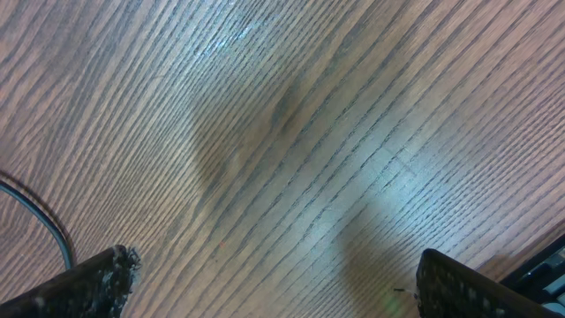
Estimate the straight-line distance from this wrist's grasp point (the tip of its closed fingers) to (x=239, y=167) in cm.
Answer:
9.1

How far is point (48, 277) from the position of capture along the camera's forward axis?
0.656 ft

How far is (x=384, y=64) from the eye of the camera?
0.159 m

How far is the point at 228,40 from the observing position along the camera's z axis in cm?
15.5

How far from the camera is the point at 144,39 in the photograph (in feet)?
0.504

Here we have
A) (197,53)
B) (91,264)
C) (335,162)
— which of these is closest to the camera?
(91,264)

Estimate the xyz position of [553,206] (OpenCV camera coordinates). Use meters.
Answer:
(0.181, 0.032, 0.187)

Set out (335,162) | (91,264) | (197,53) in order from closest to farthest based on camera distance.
(91,264) < (197,53) < (335,162)

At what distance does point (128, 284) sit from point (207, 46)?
12.1 cm

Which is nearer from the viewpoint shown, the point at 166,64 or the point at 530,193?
the point at 166,64

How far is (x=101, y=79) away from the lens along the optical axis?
160 mm

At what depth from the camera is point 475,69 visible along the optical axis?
0.526 feet

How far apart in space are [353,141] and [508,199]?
4.42 inches

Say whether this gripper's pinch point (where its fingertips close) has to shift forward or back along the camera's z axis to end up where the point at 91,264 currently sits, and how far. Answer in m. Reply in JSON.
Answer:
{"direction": "back", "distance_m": 0.019}

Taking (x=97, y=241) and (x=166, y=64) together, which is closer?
(x=166, y=64)

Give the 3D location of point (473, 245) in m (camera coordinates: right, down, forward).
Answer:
(0.134, 0.060, 0.196)

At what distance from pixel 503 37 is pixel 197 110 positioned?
0.175m

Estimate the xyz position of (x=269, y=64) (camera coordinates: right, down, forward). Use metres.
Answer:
(-0.006, -0.052, 0.159)

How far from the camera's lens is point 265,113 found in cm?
16.7

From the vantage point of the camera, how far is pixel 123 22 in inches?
5.94

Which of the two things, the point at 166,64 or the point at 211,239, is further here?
the point at 211,239

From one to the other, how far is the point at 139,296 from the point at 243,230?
94 mm

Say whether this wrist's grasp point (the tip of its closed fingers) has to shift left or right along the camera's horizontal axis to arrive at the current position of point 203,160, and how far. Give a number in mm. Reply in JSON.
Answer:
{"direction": "left", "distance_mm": 47}

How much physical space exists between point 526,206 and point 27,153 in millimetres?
318

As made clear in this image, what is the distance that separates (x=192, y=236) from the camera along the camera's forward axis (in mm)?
191

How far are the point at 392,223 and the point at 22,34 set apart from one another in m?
0.242

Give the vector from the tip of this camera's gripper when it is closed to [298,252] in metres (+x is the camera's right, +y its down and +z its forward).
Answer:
(0.013, 0.030, 0.101)
